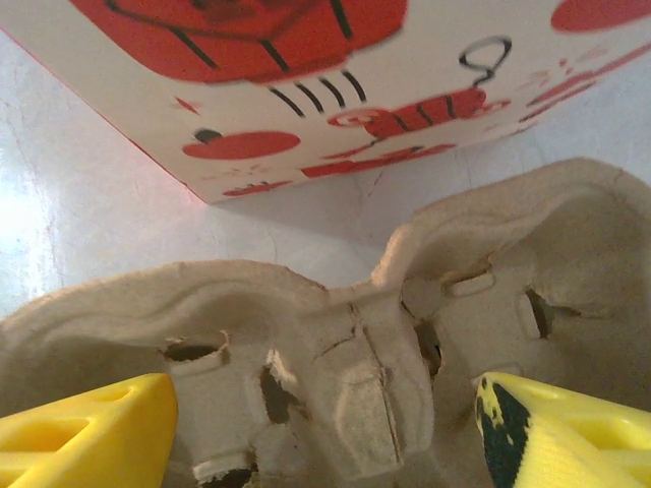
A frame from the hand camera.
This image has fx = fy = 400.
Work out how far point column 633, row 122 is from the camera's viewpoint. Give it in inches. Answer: Roughly 10.4 inches from the viewpoint.
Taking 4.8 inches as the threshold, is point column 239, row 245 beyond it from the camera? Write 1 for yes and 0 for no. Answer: 1
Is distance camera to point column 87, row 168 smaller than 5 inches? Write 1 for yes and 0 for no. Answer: 0
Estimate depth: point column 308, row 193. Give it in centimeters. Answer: Roughly 24.1 centimeters.
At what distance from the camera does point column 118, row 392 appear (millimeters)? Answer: Close to 81 millimeters.
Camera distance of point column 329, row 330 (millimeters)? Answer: Depth: 115 millimeters.
